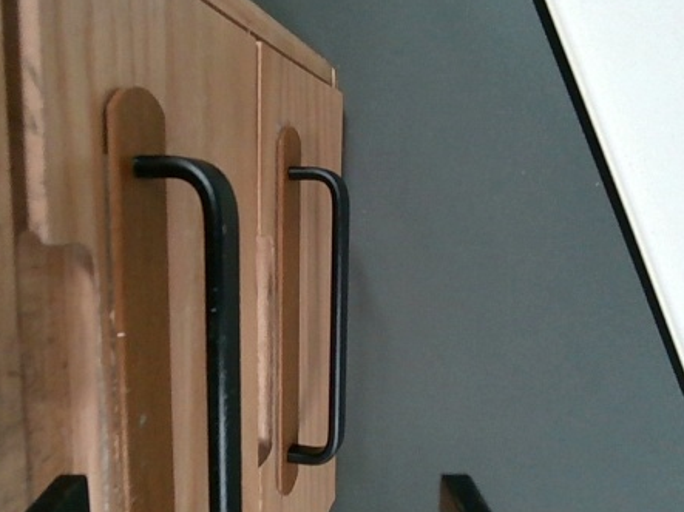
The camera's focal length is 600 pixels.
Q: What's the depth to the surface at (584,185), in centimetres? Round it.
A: 41
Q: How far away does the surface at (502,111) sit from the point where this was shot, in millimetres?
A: 417
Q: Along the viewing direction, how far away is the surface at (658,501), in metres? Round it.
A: 0.42
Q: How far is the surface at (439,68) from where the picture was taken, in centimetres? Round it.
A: 42
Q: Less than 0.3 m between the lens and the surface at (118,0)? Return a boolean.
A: True
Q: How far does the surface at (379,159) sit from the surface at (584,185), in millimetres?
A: 140
